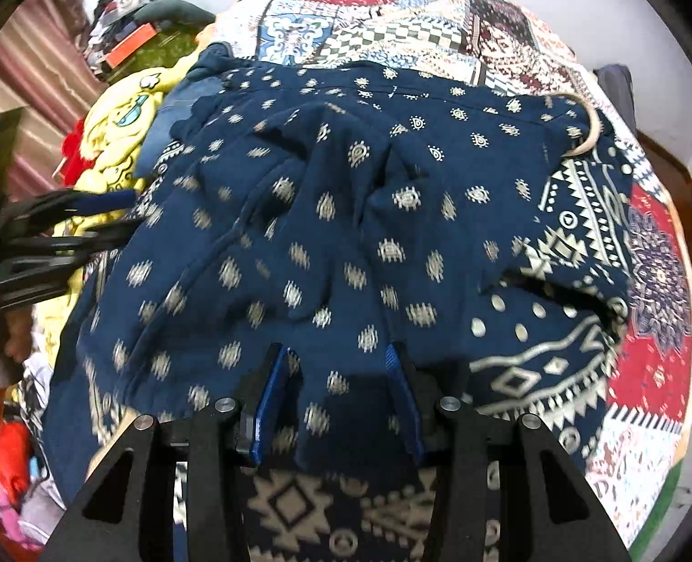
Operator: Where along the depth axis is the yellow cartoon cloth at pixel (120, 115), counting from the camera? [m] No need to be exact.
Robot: About 0.28 m from the camera.
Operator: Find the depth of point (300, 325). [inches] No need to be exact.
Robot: Maybe 5 in.
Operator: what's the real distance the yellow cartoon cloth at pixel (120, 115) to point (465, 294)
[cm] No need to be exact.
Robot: I get 52 cm.
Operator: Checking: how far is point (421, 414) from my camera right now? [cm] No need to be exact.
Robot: Point (421, 414) sits about 7 cm away.
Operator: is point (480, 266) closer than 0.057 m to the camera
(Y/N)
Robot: N
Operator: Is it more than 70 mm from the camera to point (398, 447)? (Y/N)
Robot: Y
